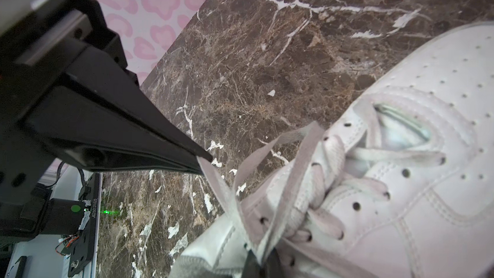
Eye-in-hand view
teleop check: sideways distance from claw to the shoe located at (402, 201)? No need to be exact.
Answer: Seen from the wrist camera, the shoe located at (402, 201) is offset from the fingertips by 6 cm right.
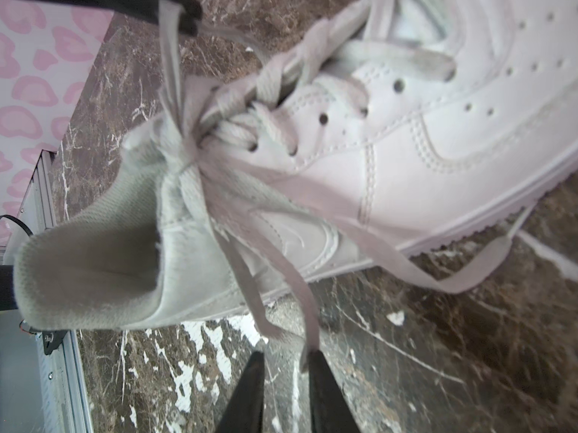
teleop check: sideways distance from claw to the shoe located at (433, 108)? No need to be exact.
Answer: Seen from the wrist camera, the shoe located at (433, 108) is offset from the fingertips by 5 cm right.
